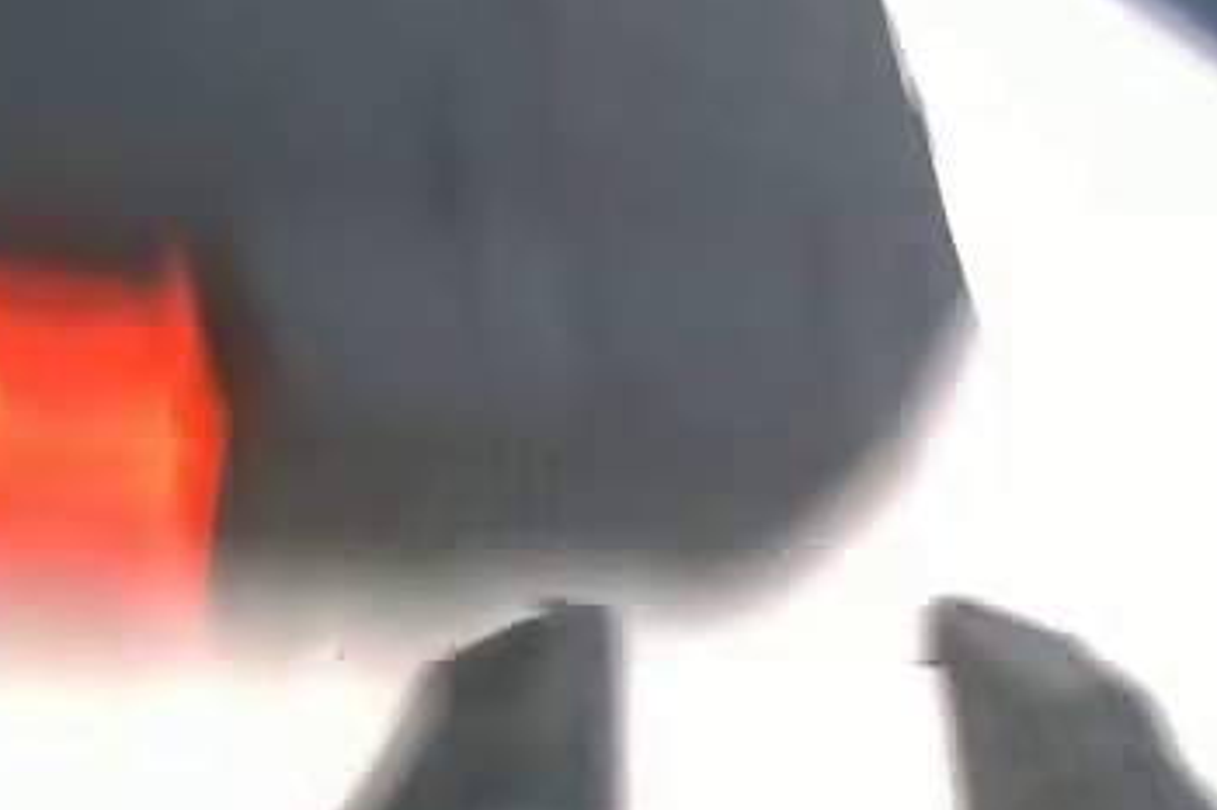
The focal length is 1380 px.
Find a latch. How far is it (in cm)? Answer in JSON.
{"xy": [57, 408], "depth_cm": 15.1}
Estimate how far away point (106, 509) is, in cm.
15.5
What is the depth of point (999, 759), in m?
0.079
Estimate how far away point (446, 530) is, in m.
0.186
